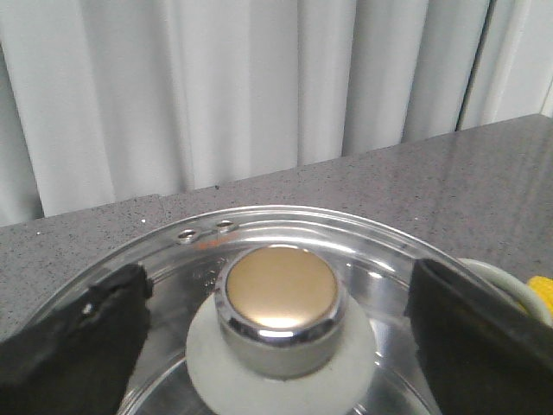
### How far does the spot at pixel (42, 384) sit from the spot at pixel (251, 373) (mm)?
83 millimeters

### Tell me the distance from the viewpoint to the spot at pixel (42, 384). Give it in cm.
6.4 centimeters

